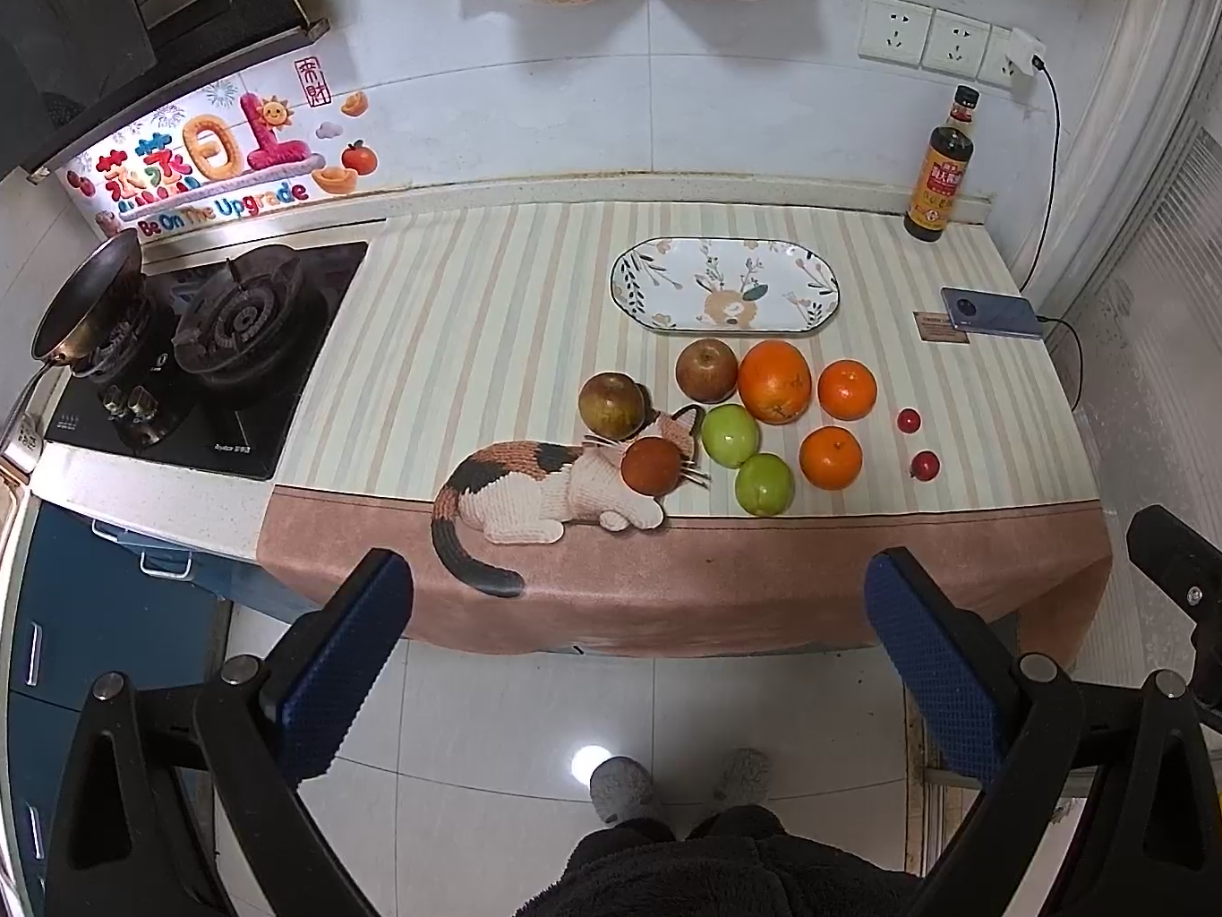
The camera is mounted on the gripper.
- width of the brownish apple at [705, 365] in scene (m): 0.066
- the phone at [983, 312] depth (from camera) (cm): 64.0
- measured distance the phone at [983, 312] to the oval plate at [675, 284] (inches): 16.9
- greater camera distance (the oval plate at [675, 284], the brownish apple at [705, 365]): oval plate
